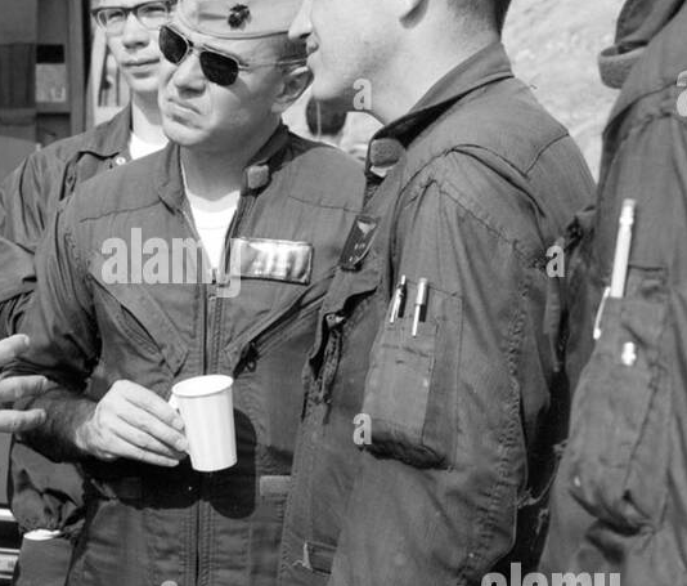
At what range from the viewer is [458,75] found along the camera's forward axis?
95.0 inches

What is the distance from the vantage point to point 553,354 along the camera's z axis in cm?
221

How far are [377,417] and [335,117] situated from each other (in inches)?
43.2

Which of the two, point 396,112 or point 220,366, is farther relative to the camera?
point 220,366

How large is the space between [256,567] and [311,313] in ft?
1.72

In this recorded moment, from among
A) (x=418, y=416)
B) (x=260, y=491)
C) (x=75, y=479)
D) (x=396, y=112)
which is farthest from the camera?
(x=75, y=479)

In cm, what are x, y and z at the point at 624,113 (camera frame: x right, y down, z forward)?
(29, -19, 170)

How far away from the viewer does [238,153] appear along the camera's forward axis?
135 inches

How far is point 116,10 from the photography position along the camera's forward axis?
482 centimetres

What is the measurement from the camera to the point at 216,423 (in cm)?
290

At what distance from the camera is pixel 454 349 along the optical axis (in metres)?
2.12

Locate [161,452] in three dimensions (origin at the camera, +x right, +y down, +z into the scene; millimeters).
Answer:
(-345, 303, 2993)

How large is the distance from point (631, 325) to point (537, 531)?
65 cm

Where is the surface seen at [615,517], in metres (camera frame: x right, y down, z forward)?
(0.27, 0.22, 1.60)

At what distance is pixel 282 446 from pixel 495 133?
3.54 ft

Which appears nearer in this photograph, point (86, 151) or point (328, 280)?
point (328, 280)

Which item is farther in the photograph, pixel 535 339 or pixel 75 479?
pixel 75 479

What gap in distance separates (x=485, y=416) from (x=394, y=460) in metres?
0.14

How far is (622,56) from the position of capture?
188cm

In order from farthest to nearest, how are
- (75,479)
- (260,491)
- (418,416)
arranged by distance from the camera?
(75,479)
(260,491)
(418,416)

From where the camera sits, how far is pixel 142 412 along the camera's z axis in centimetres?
300

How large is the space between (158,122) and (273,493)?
1.77m

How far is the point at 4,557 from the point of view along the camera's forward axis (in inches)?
170
